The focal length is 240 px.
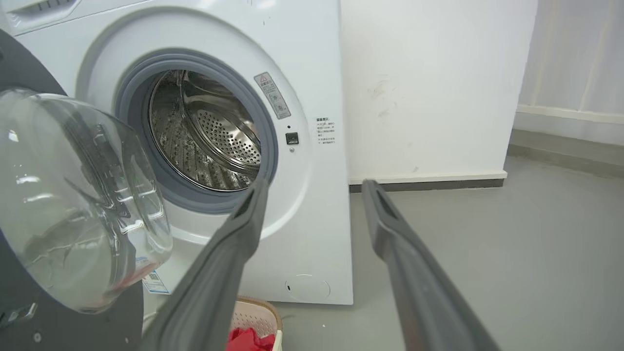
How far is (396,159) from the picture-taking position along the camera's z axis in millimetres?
1059

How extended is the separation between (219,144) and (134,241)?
598 mm

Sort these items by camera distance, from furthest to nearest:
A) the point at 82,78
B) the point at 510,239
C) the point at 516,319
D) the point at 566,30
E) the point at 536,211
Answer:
1. the point at 566,30
2. the point at 536,211
3. the point at 510,239
4. the point at 516,319
5. the point at 82,78

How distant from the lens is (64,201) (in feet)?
0.88

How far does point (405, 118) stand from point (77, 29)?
3.224ft

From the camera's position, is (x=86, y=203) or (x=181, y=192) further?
(x=181, y=192)

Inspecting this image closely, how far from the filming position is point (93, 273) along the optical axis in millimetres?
287

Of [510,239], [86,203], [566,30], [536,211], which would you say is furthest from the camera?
[566,30]

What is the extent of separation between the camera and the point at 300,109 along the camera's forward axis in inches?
16.18

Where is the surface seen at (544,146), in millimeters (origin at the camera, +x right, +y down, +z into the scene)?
(1231, -143, 1203)

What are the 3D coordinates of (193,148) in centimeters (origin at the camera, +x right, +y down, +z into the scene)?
(-40.1, -8.9, 83.5)

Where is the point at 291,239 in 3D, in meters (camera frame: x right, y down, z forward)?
(-0.039, 0.147, 0.538)

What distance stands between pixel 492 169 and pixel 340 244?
90.5 centimetres

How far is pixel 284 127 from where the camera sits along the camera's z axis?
43.8 cm

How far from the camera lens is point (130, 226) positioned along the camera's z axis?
333 millimetres

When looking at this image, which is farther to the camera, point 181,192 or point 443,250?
point 443,250

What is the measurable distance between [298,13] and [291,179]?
0.28 meters

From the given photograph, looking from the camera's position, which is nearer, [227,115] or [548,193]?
[227,115]

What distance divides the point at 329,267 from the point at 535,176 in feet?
3.77

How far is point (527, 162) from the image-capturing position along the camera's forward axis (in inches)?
47.03

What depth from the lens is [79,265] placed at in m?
0.28

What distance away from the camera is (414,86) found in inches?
36.00

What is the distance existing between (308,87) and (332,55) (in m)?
0.06
